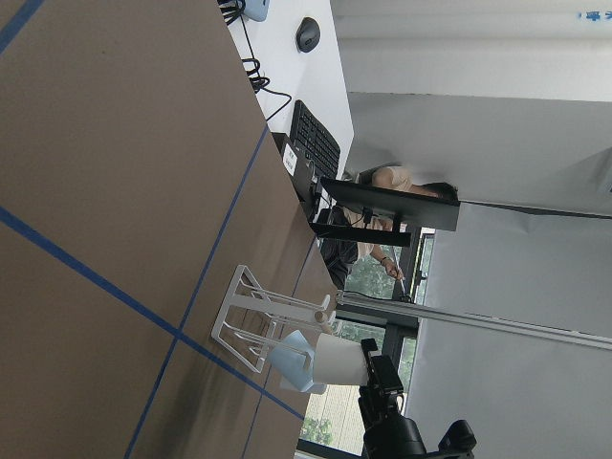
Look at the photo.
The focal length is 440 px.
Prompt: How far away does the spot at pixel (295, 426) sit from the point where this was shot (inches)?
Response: 47.6in.

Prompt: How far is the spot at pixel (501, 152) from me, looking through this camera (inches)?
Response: 96.7in.

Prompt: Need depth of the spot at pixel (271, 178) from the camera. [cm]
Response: 84.7cm.

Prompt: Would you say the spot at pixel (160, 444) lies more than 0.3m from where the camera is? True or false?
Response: True.

